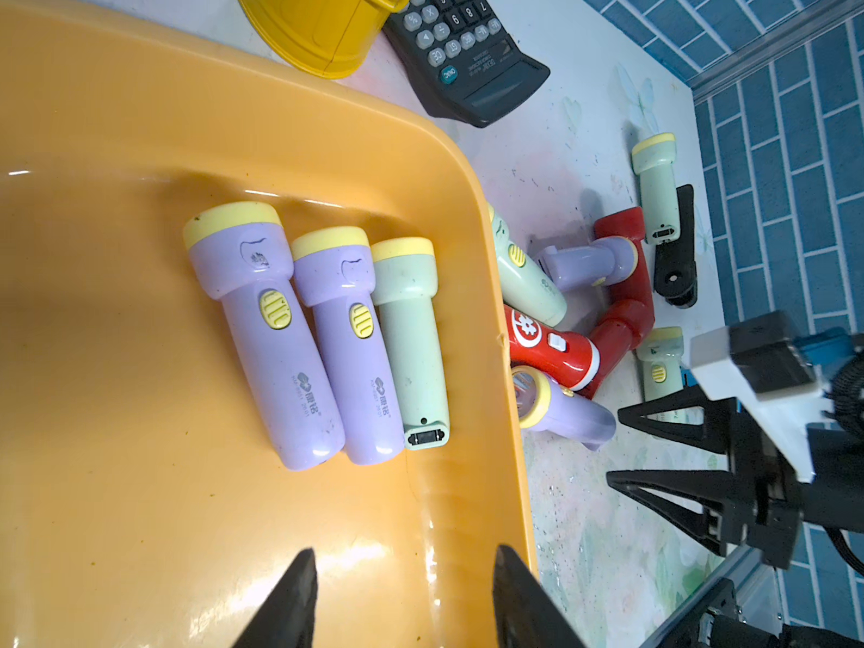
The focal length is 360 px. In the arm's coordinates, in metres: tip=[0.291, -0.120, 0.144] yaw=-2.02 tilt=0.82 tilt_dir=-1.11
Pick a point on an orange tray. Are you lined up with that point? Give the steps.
Orange tray: pixel (103, 510)
Going straight down, the gripper lands at: (275, 472)
Offset right in the image ~ -0.074 m
Offset up in the image ~ -0.008 m
Image right, in the arm's axes = (cos(yaw), sin(yaw)) = (cos(-2.02), sin(-2.02)) = (-0.434, -0.901)
Image up, in the arm's axes = (-sin(yaw), cos(yaw)) = (0.901, -0.434)
Move = offset right * image right + offset up * image up = -0.074 * (-0.434, -0.901) + (-0.008) * (0.901, -0.434) = (0.025, 0.070) m
Goal = tip + move = (0.291, -0.120) + (0.025, 0.070) = (0.316, -0.050) m
Length of the move = sqrt(0.025**2 + 0.070**2) = 0.074 m
Lined up (within 0.02 m)? 0.074 >= 0.02, so no
